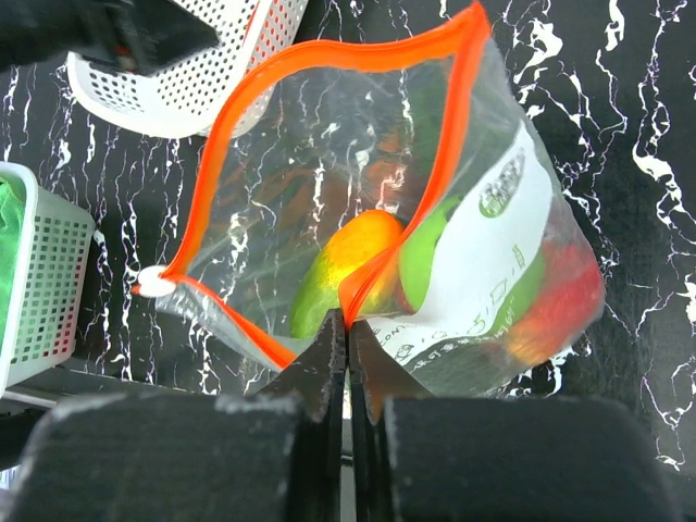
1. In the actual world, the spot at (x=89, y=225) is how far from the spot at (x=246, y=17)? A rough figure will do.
32 centimetres
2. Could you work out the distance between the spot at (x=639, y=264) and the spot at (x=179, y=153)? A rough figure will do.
48 centimetres
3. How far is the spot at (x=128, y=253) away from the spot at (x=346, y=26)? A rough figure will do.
37 centimetres
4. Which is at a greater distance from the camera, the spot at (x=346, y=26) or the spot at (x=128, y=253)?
The spot at (x=128, y=253)
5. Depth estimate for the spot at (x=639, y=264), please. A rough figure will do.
33 centimetres
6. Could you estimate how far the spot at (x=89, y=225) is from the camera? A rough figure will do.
54 centimetres
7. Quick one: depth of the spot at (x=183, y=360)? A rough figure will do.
48 centimetres
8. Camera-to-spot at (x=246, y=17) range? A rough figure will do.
48 centimetres
